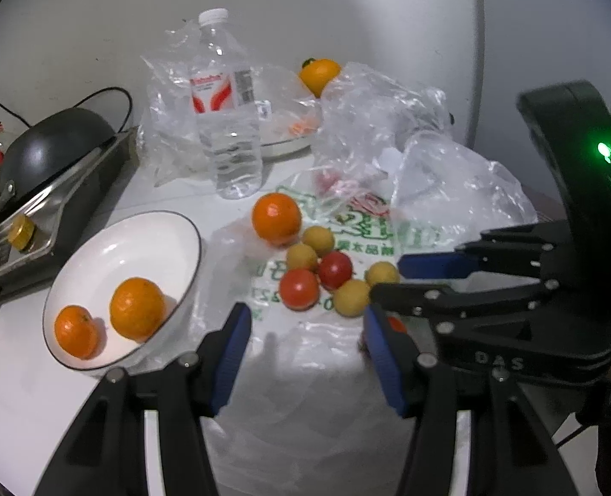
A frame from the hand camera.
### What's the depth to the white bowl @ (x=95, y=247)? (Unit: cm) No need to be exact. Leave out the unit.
21

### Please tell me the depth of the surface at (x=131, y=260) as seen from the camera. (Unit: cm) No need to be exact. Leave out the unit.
22

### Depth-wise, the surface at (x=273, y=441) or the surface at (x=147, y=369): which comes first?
surface at (x=273, y=441)

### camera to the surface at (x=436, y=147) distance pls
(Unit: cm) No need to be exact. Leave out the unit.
22

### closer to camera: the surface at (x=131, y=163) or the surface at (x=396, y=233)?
surface at (x=396, y=233)

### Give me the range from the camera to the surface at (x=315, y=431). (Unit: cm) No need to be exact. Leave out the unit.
11

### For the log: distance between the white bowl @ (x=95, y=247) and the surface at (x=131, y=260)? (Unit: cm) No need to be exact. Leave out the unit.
5

